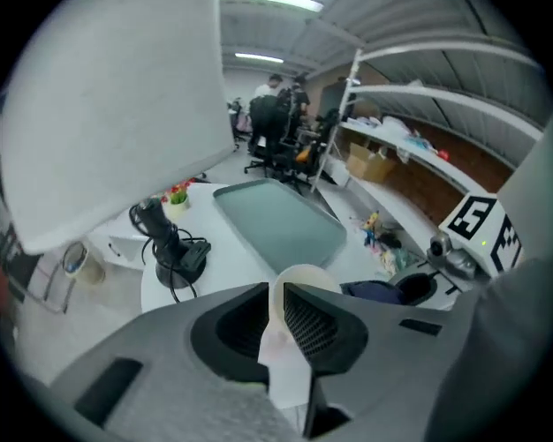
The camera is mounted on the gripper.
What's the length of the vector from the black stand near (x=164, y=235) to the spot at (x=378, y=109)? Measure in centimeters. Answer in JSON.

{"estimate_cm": 243}

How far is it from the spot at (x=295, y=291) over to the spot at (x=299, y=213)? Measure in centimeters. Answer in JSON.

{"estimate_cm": 30}

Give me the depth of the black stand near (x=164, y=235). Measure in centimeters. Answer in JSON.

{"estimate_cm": 15}

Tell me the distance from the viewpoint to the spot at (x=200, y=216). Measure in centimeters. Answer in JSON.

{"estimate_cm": 31}

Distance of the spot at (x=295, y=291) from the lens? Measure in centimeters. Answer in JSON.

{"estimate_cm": 9}

